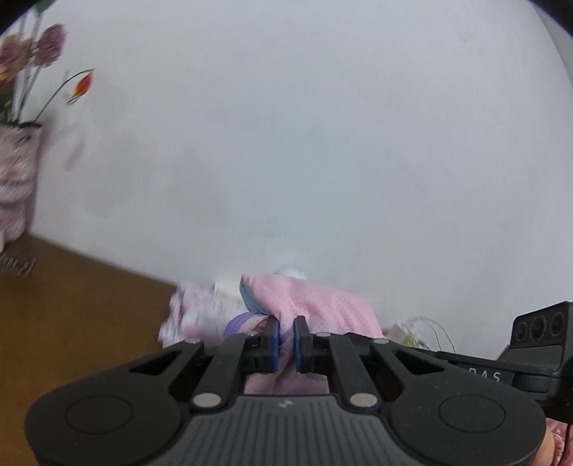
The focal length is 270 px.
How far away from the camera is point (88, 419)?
41mm

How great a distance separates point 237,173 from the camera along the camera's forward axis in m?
0.494

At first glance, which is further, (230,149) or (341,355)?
(230,149)

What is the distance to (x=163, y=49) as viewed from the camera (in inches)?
13.65

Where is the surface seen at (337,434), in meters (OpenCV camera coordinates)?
(0.011, 0.037, 0.046)

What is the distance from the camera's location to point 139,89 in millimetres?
372

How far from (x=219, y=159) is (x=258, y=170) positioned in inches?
3.17

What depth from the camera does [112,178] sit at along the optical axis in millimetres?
428

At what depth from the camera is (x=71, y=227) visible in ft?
1.429

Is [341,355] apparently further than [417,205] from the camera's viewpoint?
No

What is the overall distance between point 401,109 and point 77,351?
0.779 metres

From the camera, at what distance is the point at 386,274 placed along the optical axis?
2.269 ft

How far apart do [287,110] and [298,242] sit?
284mm

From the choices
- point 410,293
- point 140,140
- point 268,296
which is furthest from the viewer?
point 410,293

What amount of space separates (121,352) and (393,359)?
0.383 m

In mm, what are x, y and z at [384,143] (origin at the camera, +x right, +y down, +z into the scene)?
(224, -266, 534)

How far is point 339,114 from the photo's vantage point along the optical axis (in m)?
0.488

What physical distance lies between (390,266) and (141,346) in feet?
2.033

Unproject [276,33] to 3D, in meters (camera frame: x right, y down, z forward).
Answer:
(-0.020, -0.450, 0.384)

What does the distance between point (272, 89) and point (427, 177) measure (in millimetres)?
442

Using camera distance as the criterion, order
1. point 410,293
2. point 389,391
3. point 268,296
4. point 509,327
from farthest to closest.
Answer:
point 509,327
point 410,293
point 268,296
point 389,391

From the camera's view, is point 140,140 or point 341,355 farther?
point 140,140

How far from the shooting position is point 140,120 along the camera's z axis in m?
0.400
